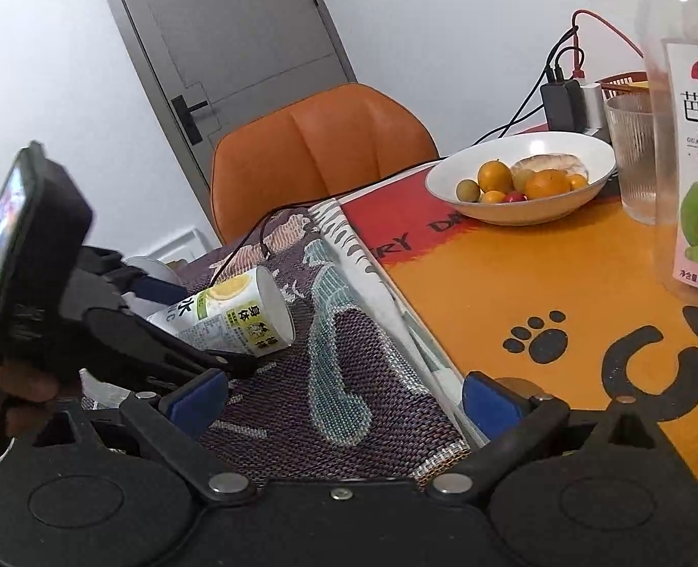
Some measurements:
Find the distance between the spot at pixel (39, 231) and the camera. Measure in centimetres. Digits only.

10.7

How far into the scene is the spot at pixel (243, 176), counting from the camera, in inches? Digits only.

28.1

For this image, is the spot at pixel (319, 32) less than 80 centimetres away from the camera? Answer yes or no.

No.

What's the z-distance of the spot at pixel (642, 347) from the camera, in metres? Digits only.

0.165

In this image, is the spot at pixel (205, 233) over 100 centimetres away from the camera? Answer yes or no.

Yes.

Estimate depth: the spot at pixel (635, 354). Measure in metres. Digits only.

0.164

